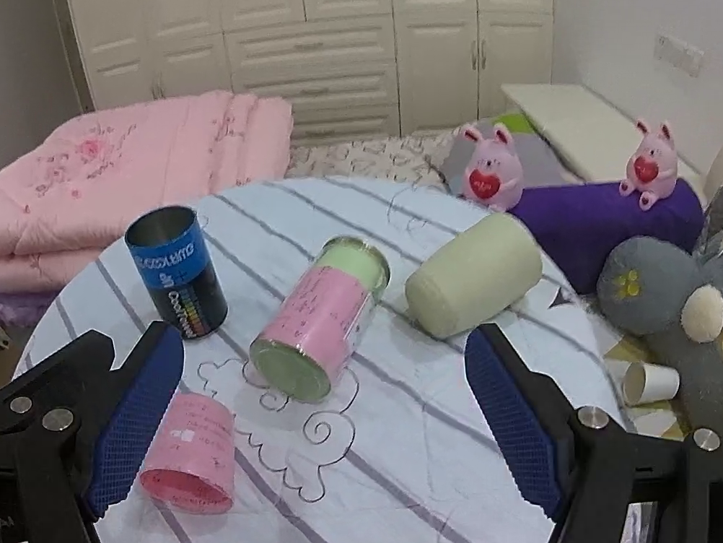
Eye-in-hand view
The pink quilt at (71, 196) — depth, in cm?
100.1
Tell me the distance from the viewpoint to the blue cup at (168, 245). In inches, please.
13.2
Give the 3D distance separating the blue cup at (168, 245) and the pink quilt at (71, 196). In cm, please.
84.5
